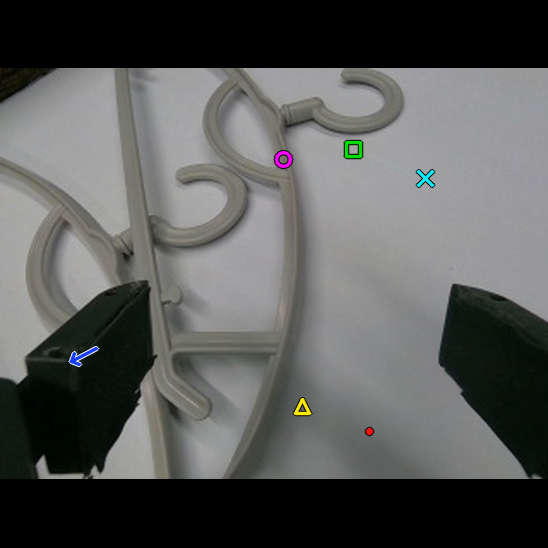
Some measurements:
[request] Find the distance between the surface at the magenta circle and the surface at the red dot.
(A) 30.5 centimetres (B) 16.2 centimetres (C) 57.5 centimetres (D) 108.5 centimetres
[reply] (B) 16.2 centimetres
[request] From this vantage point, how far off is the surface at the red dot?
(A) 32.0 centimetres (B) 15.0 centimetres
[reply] (B) 15.0 centimetres
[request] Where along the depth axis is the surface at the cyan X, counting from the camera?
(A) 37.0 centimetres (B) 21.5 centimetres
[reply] (B) 21.5 centimetres
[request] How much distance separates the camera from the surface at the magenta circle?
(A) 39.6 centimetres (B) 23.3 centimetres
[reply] (B) 23.3 centimetres
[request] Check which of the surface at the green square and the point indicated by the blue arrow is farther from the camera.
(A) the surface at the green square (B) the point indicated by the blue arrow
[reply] (A) the surface at the green square
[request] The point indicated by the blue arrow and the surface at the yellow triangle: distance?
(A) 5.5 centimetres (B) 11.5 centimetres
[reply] (B) 11.5 centimetres
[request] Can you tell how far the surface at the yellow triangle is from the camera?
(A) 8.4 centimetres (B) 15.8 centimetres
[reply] (B) 15.8 centimetres
